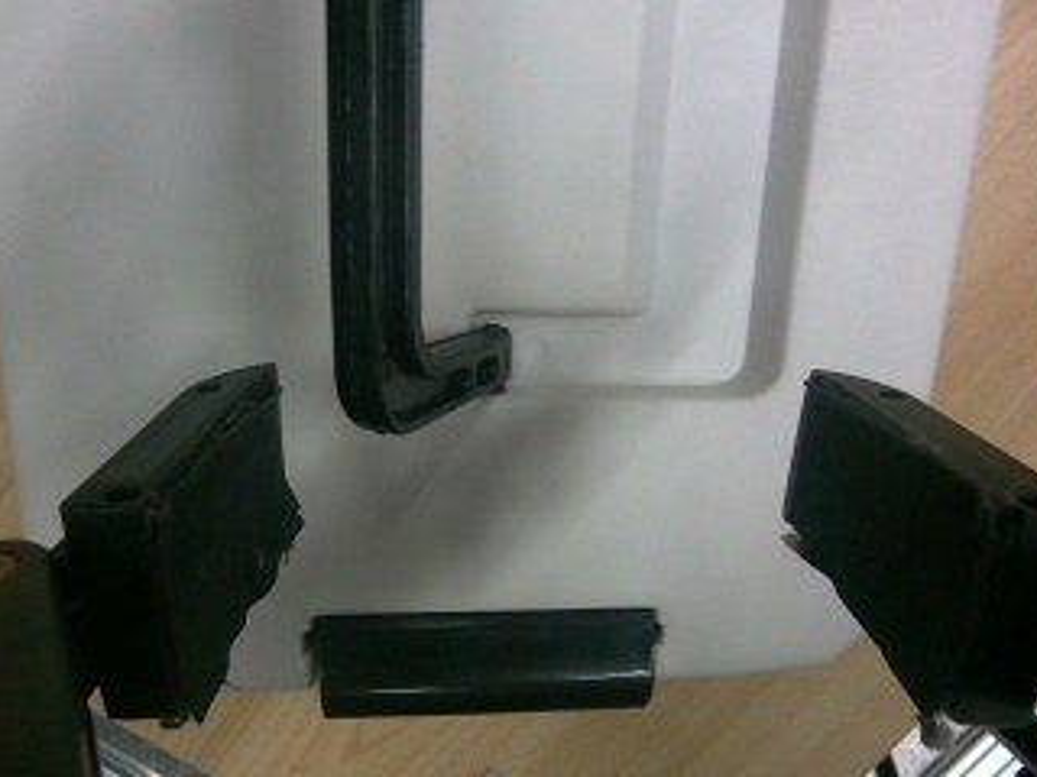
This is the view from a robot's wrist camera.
1. To be placed on the black handle, does the black latch have to go down or up in the frame?
up
2. To end up at the black latch, does the black handle have to move farther from the camera or closer to it?
farther
3. Is the black latch too wide relative to a 1.7 in gripper opening? Reply YES or NO.
NO
